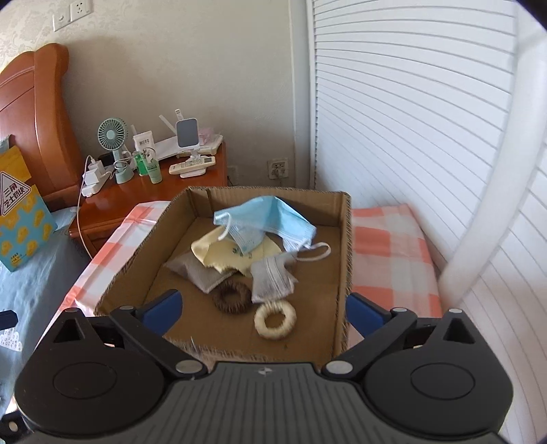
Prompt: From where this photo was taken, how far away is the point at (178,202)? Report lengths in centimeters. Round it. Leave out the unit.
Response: 37

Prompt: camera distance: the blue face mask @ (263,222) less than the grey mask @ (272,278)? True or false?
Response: False.

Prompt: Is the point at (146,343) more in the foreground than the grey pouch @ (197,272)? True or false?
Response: True.

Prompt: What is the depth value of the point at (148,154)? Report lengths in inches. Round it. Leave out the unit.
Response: 25

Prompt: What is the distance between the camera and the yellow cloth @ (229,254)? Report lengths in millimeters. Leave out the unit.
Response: 330

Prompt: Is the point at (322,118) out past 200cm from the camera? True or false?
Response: False.

